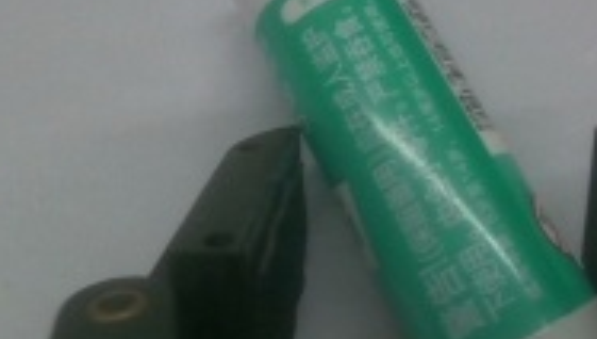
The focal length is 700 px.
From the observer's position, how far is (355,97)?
0.301 ft

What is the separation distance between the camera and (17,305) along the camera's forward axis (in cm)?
11.0

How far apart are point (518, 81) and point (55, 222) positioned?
0.258ft

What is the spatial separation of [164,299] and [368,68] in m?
0.041

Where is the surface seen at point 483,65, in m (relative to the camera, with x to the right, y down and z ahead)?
(0.032, -0.018, 0.116)

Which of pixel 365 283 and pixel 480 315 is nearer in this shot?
pixel 480 315

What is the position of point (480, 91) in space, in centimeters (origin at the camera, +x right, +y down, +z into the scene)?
(3.1, -1.3, 11.5)

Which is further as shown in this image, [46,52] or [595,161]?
[46,52]

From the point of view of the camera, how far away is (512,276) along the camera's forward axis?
0.081 meters

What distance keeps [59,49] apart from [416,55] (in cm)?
6.4

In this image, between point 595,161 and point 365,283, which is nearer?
point 595,161

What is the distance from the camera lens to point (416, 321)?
0.088m

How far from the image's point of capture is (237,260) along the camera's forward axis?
69 millimetres

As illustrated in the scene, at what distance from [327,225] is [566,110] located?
4.5 centimetres

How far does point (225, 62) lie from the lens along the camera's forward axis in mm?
120

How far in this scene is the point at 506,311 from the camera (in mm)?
80

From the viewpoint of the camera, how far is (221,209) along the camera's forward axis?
0.254ft

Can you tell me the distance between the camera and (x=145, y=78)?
0.120m

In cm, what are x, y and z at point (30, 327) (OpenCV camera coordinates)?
(-3.9, 2.3, 10.9)
